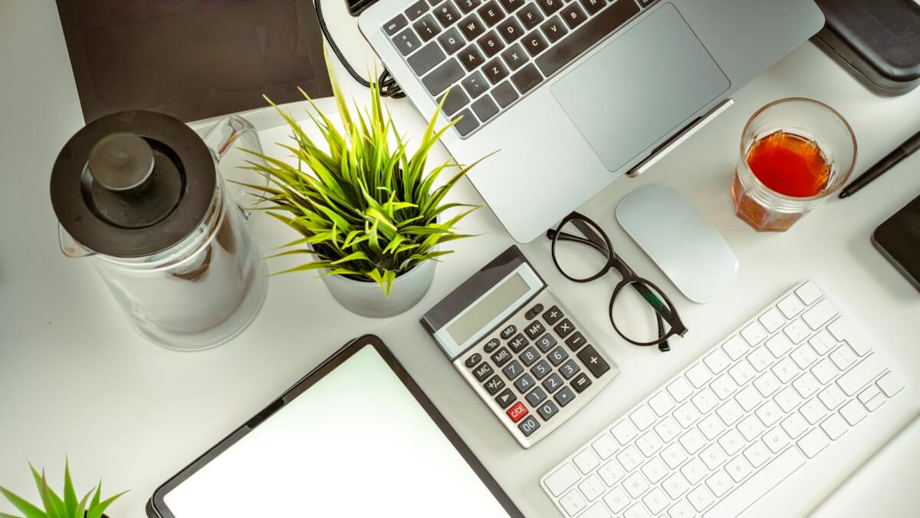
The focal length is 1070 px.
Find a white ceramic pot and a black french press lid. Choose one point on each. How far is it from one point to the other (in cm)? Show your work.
White ceramic pot: at (374, 294), depth ≈ 75.5 cm
Black french press lid: at (133, 183), depth ≈ 59.1 cm
Offset in the image plane ≈ 13.8 cm
Depth offset = 75.5 − 59.1 = 16.4 cm
Total distance = √(offset in the image plane² + depth offset²) = √(13.8² + 16.4²) = 21.4 cm
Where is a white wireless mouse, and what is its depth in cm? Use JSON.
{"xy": [679, 242], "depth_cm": 85.3}
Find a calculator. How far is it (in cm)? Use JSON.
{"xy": [520, 348], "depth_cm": 81.3}
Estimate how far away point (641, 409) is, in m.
0.82
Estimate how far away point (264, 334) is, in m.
0.83
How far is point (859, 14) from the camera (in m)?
0.87
